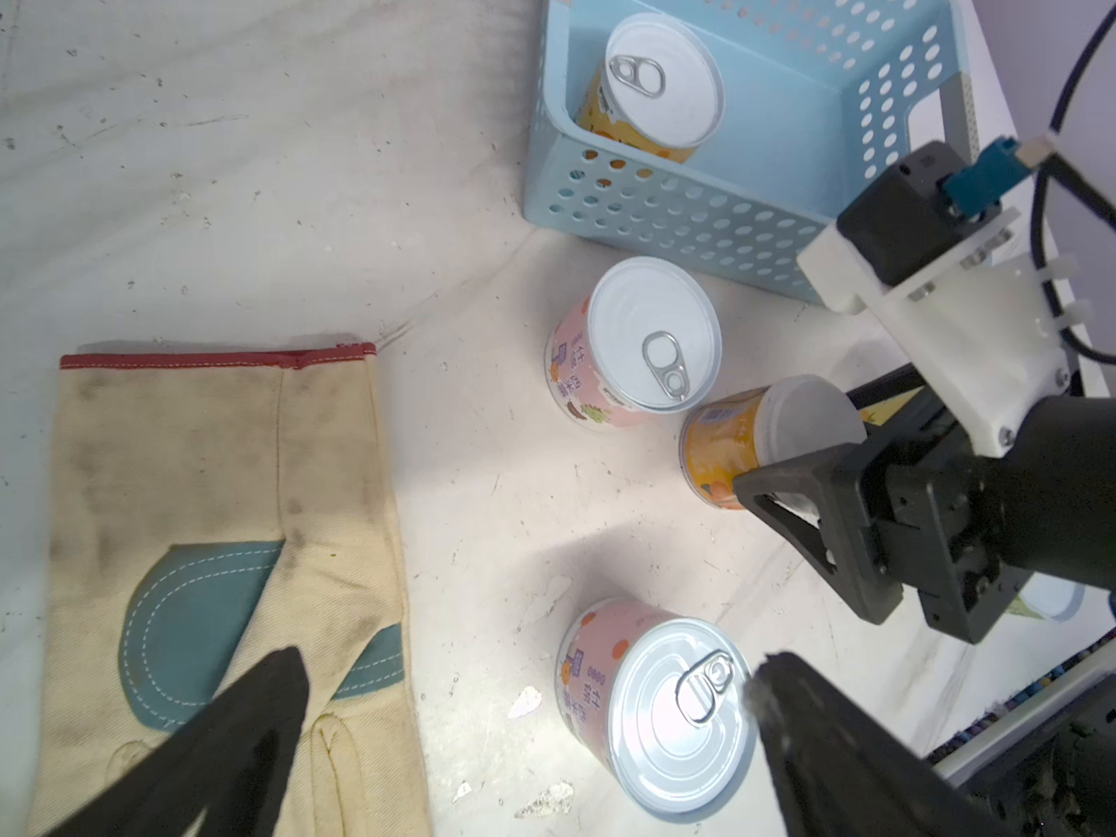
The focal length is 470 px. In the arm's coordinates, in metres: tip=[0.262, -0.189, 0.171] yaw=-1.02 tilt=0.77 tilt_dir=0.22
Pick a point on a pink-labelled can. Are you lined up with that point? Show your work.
Pink-labelled can: at (634, 347)
Where the gripper would land, going straight down: (443, 596)
Gap right in the image ≈ 0.079 m
Gap up in the image ≈ 0.111 m
Image right, in the arm's axes = (cos(yaw), sin(yaw)) = (cos(-1.02), sin(-1.02)) = (0.523, -0.852)
Image up, in the arm's axes = (-sin(yaw), cos(yaw)) = (0.852, 0.523)
Move = gap right × image right + gap up × image up = 0.079 × (0.523, -0.852) + 0.111 × (0.852, 0.523) = (0.136, -0.009) m
Target = tip + move = (0.262, -0.189) + (0.136, -0.009) = (0.398, -0.198) m
Distance to move = √(0.136² + (-0.009)²) = 0.136 m
Lined up (within 0.02 m)? 0.136 ≥ 0.02, so no
